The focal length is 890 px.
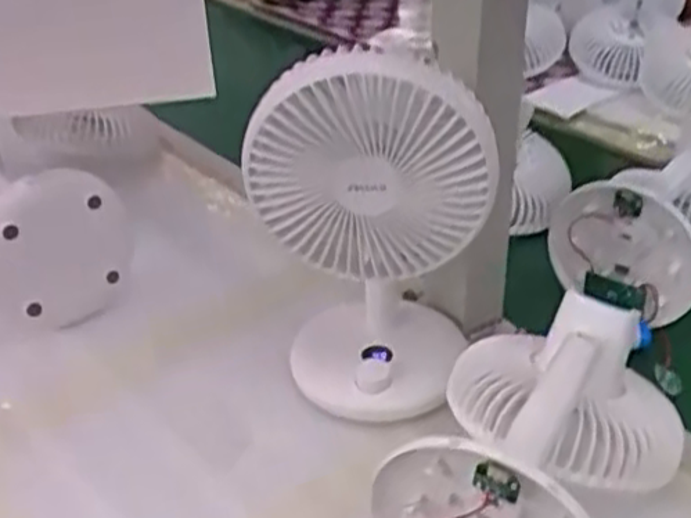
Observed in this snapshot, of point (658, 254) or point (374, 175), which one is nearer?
point (374, 175)

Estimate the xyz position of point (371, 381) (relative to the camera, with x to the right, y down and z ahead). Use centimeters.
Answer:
(1.6, 7.3, 53.5)

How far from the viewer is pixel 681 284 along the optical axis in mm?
590

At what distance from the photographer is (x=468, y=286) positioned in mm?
565

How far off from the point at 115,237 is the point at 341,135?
0.862ft

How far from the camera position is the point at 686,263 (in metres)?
0.577

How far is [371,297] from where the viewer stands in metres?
0.530

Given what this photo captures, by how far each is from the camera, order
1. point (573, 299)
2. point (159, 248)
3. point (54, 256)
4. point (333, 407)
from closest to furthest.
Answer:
1. point (573, 299)
2. point (333, 407)
3. point (54, 256)
4. point (159, 248)

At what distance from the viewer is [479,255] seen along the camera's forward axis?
54.3 centimetres

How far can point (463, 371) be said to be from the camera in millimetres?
511

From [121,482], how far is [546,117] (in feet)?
1.781

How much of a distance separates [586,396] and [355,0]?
0.774 meters

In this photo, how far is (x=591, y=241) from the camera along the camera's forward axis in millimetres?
615

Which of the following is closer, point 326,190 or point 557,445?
point 557,445

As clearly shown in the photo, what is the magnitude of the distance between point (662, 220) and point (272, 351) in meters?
0.262

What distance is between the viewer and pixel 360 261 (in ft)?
1.634

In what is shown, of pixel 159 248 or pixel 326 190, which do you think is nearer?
pixel 326 190

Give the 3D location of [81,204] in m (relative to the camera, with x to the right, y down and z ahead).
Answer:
(-0.185, -0.038, 0.633)

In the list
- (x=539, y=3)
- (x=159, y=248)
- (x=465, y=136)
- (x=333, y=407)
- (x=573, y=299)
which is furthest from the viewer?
(x=539, y=3)

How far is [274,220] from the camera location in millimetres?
507

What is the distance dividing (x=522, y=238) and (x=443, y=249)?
279 millimetres

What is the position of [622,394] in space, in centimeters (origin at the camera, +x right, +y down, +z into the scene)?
(15.1, 7.4, 48.3)

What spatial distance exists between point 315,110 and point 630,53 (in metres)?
0.608
